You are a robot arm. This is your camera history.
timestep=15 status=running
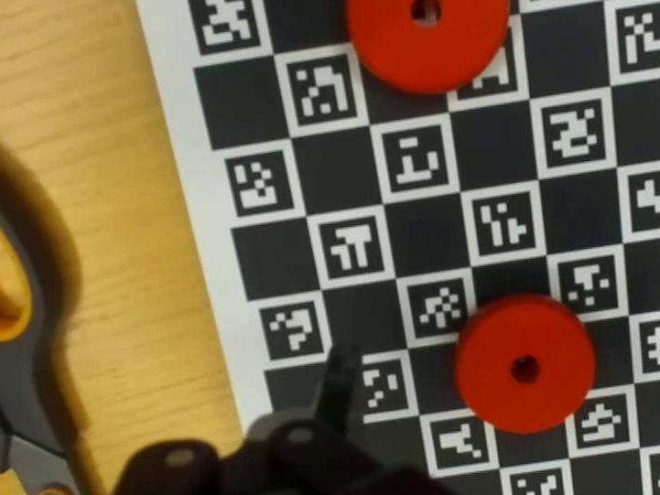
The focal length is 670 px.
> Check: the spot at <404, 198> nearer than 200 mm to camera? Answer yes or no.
Yes
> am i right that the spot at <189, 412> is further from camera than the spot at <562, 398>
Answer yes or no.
Yes
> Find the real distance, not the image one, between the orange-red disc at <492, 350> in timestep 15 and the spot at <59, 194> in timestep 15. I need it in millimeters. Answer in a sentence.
My estimate is 124 mm.
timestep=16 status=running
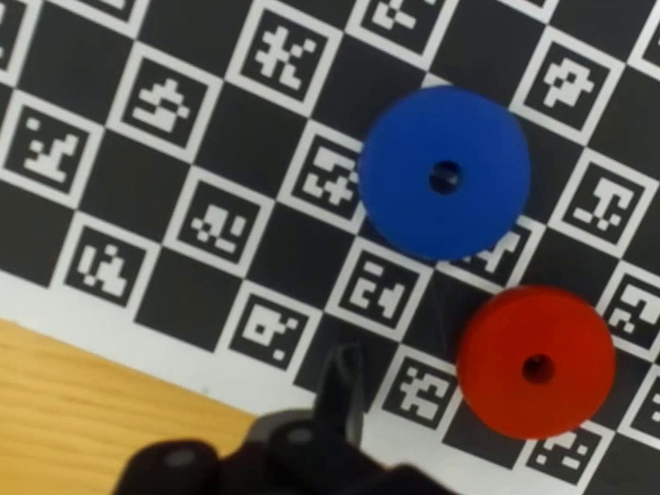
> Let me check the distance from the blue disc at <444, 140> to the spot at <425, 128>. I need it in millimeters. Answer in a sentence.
The distance is about 5 mm.
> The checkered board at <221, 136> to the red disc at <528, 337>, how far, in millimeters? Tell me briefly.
83 mm
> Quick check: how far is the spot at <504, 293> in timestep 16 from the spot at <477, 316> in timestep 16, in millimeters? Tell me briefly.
approx 8 mm
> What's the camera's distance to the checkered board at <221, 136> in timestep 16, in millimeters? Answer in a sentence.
It's about 156 mm away.
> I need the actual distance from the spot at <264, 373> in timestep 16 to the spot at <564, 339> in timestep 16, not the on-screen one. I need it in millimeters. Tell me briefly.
About 72 mm apart.
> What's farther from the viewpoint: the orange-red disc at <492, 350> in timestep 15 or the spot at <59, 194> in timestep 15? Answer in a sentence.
It's the spot at <59, 194> in timestep 15.
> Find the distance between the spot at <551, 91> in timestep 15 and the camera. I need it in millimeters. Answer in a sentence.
The spot at <551, 91> in timestep 15 sits about 162 mm away.
